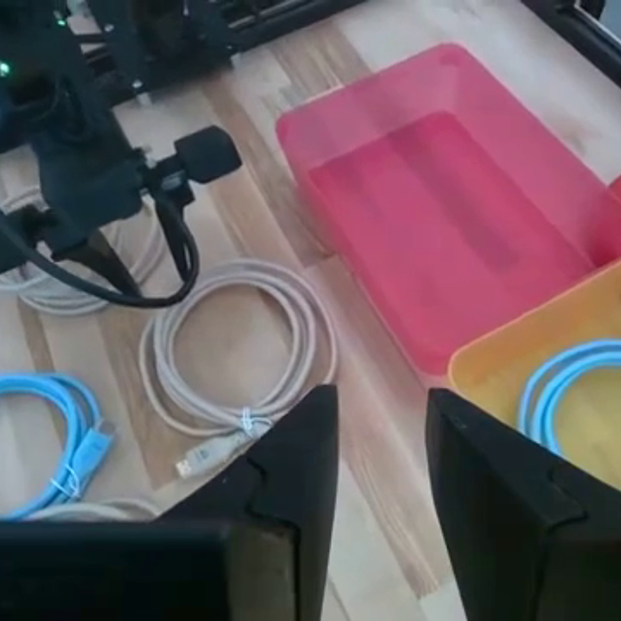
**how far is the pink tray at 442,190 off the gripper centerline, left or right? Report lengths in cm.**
8.9 cm right.

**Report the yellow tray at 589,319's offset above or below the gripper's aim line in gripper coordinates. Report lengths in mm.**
97 mm down.

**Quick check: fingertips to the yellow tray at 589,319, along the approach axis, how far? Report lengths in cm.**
Around 29.9 cm.

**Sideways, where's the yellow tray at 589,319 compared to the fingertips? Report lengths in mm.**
185 mm right.

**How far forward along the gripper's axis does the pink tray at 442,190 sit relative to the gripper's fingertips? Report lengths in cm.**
Around 41.5 cm.

